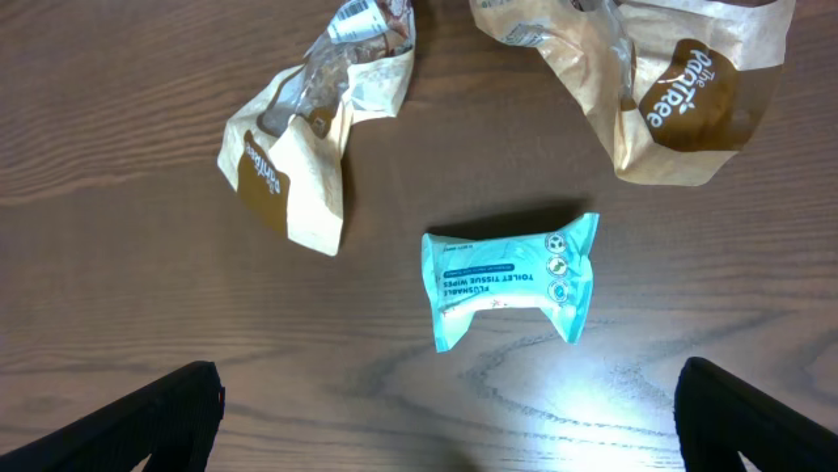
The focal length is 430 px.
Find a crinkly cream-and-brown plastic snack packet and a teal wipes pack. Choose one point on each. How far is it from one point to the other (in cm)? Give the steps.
Crinkly cream-and-brown plastic snack packet: at (664, 64), depth ≈ 24.7 cm
Teal wipes pack: at (521, 270), depth ≈ 27.1 cm
Offset across the image ≈ 14.5 cm
Depth offset = 27.1 − 24.7 = 2.4 cm
Straight-line distance = √(offset across the image² + depth offset²) = √(14.5² + 2.4²) = 14.7 cm
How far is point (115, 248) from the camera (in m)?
0.431
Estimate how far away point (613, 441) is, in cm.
30.6
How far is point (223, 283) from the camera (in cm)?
39.5
